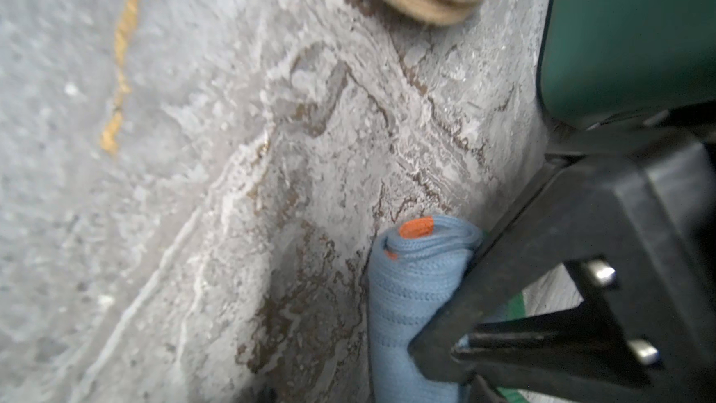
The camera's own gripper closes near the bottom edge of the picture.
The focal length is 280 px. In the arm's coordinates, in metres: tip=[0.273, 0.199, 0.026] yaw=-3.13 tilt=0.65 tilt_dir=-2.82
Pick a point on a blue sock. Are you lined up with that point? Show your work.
Blue sock: at (395, 338)
Going straight down, the gripper lands at: (336, 359)
Gap right in the image ≈ 0.012 m
Gap up in the image ≈ 0.015 m
Image right, in the arm's axes = (cos(yaw), sin(yaw)) = (cos(-3.13), sin(-3.13)) = (-1.000, -0.012)
Image up, in the arm's axes = (-sin(yaw), cos(yaw)) = (0.012, -1.000)
Move = gap right × image right + gap up × image up = 0.012 × (-1.000, -0.012) + 0.015 × (0.012, -1.000) = (-0.012, -0.015) m
Goal = tip + move = (0.273, 0.199) + (-0.012, -0.015) = (0.261, 0.184) m
Distance to move = √((-0.012)² + (-0.015)²) = 0.019 m
Lined up (within 0.02 m)? 0.019 < 0.02, so yes
